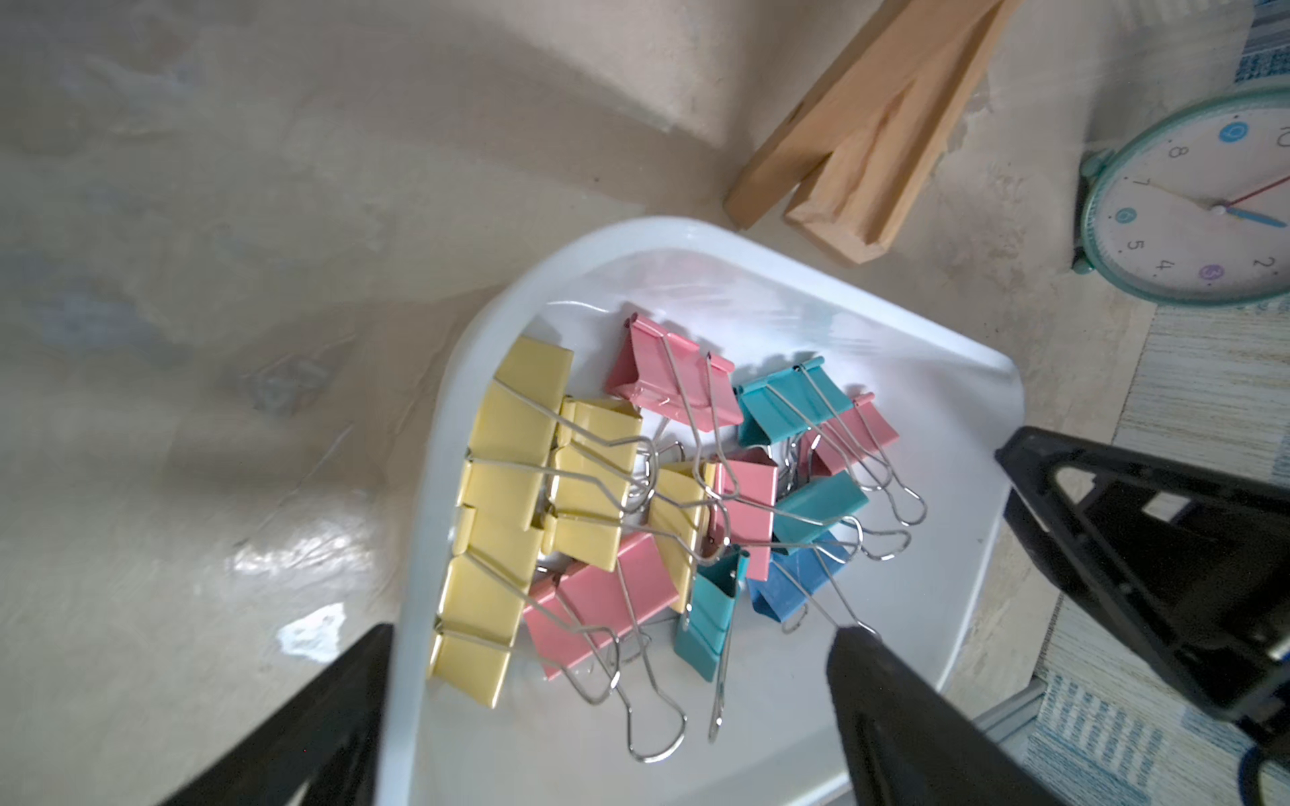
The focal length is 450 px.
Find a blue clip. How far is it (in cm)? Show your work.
Pixel: (772, 421)
Endpoints: (776, 373), (799, 433)
Size in the image = √((799 - 776)² + (433 - 373)²) = 64 px
Real size ≈ 2.4 cm
Depth = focal length · real size / size in the image = 450 · 2.4 / 64 = 16.9 cm
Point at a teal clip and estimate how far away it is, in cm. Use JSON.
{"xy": [830, 499], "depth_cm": 19.0}
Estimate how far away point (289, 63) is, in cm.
10.2
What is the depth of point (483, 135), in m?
0.124
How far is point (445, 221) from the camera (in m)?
0.124
